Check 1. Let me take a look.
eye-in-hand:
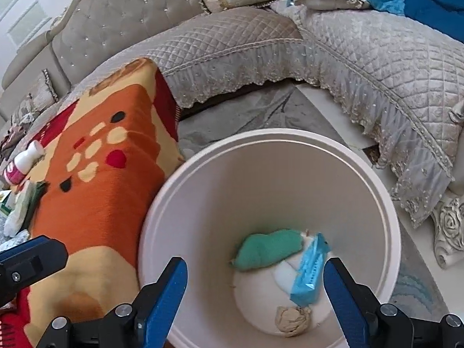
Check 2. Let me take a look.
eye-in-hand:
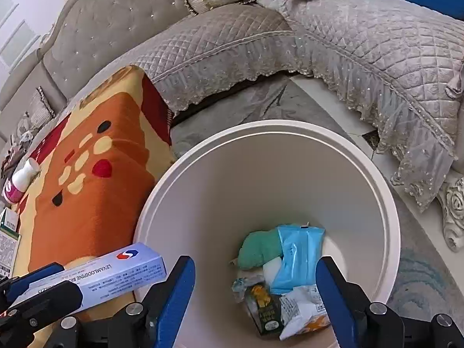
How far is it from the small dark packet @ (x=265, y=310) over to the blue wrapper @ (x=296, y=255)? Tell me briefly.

About 0.107 m, straight-line.

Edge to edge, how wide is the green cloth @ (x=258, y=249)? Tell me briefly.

About 0.077 m across.

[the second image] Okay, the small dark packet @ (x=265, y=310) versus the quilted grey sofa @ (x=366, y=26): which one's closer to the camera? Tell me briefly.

Looks like the small dark packet.

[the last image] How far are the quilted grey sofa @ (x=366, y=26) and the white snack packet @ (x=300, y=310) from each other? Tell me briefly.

About 0.644 m.

